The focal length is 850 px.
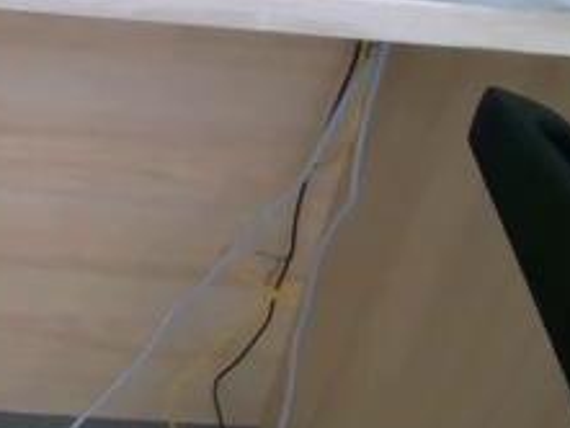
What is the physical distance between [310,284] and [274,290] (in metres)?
0.053

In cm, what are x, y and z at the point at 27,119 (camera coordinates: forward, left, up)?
(93.2, 29.5, 10.4)

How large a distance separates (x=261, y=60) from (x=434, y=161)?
0.225 m

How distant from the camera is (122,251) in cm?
108.4

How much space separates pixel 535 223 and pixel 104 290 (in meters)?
1.044

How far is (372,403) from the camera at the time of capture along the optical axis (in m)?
0.936

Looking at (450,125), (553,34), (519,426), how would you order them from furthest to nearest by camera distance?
(450,125), (519,426), (553,34)

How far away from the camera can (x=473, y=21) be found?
1.149 ft

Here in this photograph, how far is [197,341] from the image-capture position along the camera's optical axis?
3.940 feet

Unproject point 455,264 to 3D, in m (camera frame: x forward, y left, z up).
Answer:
(0.772, -0.135, -0.042)

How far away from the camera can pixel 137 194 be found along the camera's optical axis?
1.026 m

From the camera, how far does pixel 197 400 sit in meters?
1.293

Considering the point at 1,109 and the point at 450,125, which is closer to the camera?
the point at 450,125

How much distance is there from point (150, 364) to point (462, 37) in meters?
0.958

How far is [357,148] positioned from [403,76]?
0.123 metres

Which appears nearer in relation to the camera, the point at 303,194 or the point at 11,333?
the point at 303,194

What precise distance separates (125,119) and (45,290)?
0.304 meters

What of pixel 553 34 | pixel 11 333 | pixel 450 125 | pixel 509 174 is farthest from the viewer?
pixel 11 333

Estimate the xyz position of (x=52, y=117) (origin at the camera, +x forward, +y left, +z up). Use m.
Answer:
(0.934, 0.264, 0.107)

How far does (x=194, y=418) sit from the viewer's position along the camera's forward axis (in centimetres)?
132.3

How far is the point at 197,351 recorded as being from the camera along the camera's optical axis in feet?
3.998

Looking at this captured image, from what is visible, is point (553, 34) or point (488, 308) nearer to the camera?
point (553, 34)

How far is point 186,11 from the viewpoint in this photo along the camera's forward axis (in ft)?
1.072
